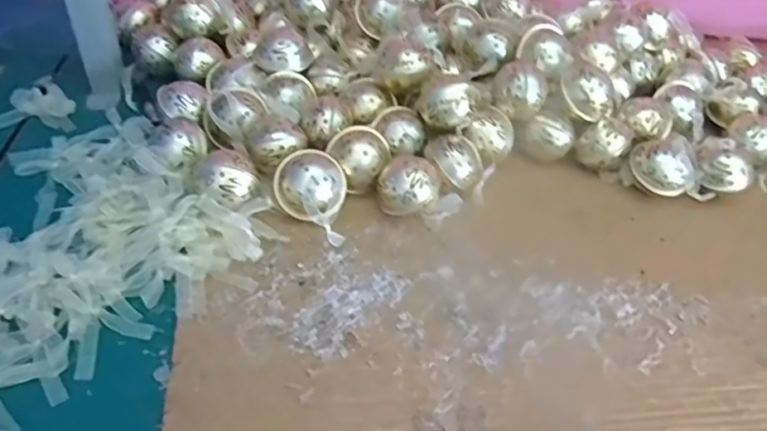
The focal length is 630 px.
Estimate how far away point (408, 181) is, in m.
0.540
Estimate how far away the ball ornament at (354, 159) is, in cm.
58.3
